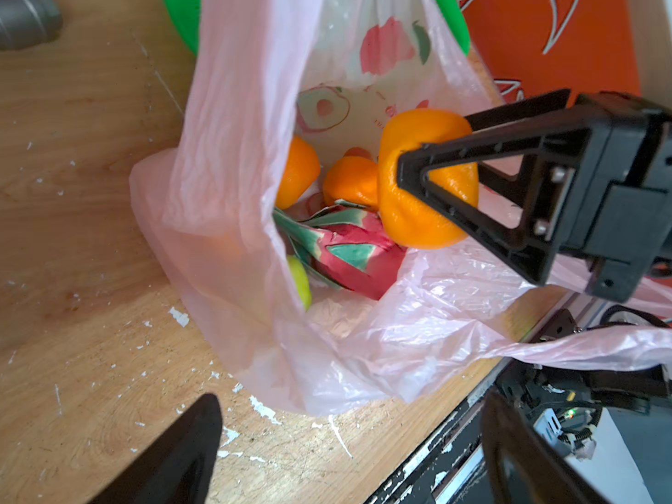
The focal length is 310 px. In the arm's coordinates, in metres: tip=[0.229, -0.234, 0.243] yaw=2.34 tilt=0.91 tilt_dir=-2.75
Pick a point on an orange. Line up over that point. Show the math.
Orange: at (421, 216)
Going straight down, the gripper lands at: (250, 375)
Error right in the picture ≈ 0.069 m
Error up in the picture ≈ 0.088 m
Picture right, in the arm's axes = (cos(yaw), sin(yaw)) = (cos(2.34), sin(2.34)) = (-0.696, 0.718)
Picture up, in the arm's axes = (-sin(yaw), cos(yaw)) = (-0.718, -0.696)
Move = error right × picture right + error up × picture up = 0.069 × (-0.696, 0.718) + 0.088 × (-0.718, -0.696) = (-0.111, -0.012) m
Goal = tip + move = (0.229, -0.234) + (-0.111, -0.012) = (0.118, -0.246) m
Length of the move = √((-0.111)² + (-0.012)²) = 0.112 m
Lined up to begin with (within 0.02 m)? 0.112 ≥ 0.02, so no
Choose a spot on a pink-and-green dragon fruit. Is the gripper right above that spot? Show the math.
Pink-and-green dragon fruit: at (354, 254)
Going straight down, the gripper lands at: (250, 375)
Error right in the picture ≈ 0.080 m
Error up in the picture ≈ 0.098 m
Picture right, in the arm's axes = (cos(yaw), sin(yaw)) = (cos(2.34), sin(2.34)) = (-0.696, 0.718)
Picture up, in the arm's axes = (-sin(yaw), cos(yaw)) = (-0.718, -0.696)
Move = error right × picture right + error up × picture up = 0.080 × (-0.696, 0.718) + 0.098 × (-0.718, -0.696) = (-0.126, -0.011) m
Goal = tip + move = (0.229, -0.234) + (-0.126, -0.011) = (0.103, -0.245) m
Length of the move = √((-0.126)² + (-0.011)²) = 0.126 m
Lined up (within 0.02 m)? 0.126 ≥ 0.02, so no
